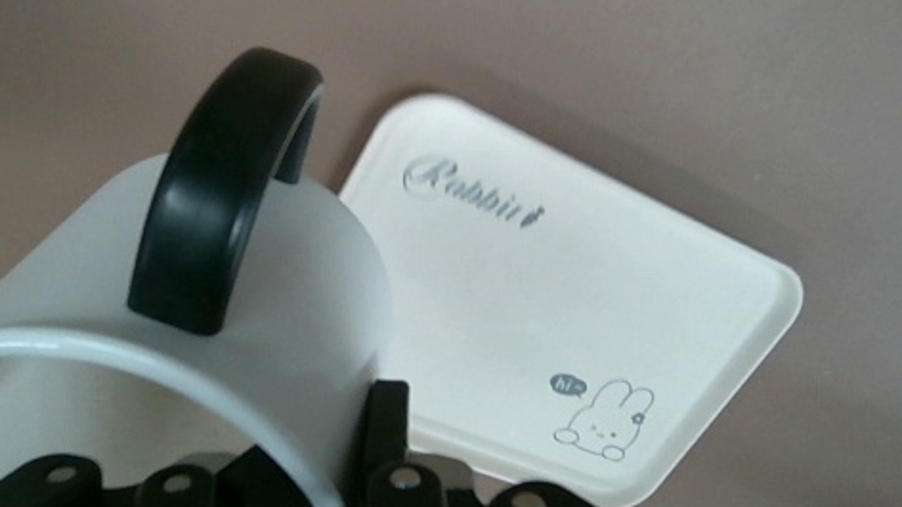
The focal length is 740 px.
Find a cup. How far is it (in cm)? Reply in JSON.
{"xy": [167, 333], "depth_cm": 11.1}
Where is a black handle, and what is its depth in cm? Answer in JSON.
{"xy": [230, 190], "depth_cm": 10.9}
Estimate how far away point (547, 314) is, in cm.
46.9
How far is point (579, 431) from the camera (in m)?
0.510
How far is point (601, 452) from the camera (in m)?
0.521
